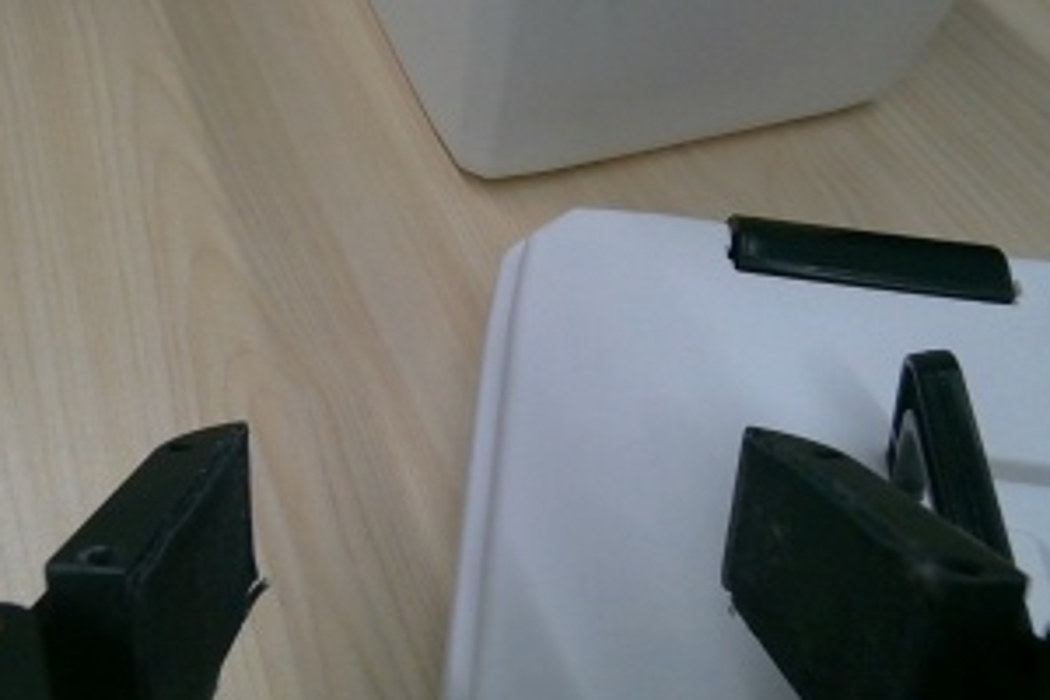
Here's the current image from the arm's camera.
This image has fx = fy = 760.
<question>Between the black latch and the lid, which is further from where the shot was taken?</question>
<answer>The black latch.</answer>
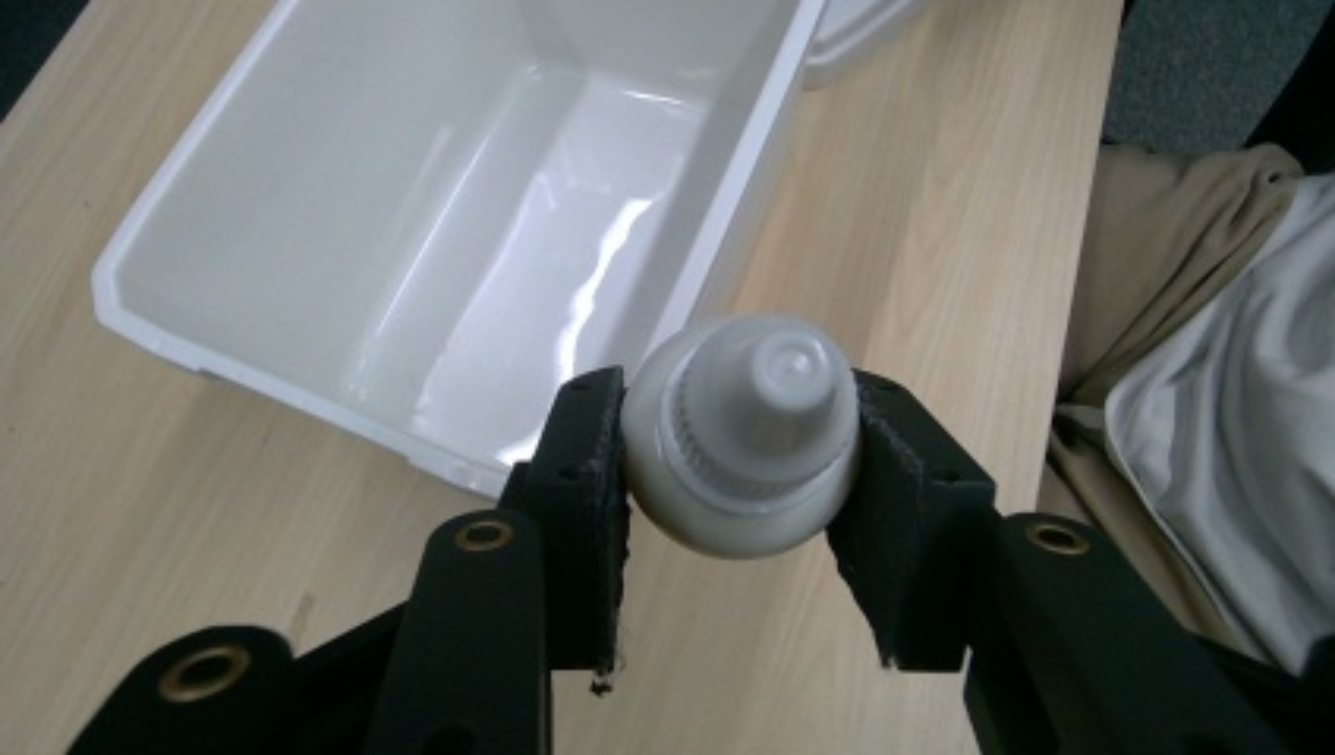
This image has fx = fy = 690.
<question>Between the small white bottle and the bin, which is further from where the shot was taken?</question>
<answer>The bin.</answer>
